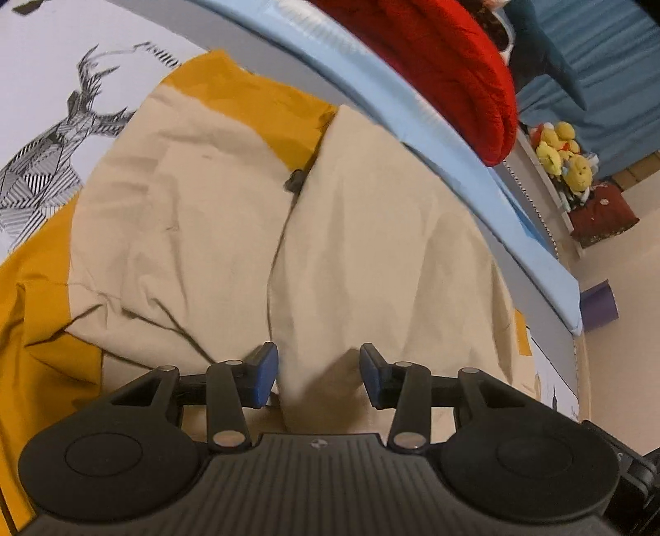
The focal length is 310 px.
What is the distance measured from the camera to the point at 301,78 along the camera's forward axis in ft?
1.18

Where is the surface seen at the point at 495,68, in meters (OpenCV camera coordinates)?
(0.312, -0.376, 0.395)

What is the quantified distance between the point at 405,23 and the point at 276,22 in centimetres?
21.3

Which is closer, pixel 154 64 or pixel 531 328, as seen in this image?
pixel 154 64

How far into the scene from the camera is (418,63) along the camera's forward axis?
1.419 feet

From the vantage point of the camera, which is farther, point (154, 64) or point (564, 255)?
point (564, 255)

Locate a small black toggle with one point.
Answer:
[295,182]

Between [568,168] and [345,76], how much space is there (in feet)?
3.71

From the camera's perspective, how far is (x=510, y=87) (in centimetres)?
45.6

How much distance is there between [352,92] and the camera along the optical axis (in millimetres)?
400

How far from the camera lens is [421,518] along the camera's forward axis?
37mm

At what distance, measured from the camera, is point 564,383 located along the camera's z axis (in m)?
0.64

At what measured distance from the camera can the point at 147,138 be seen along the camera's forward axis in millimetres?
149

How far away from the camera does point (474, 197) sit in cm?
52.5

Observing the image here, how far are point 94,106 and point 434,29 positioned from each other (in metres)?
0.50

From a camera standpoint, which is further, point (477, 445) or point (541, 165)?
point (541, 165)

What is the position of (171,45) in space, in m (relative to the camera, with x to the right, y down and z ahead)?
(-0.173, -0.262, 0.243)

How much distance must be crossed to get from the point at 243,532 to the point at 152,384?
60mm
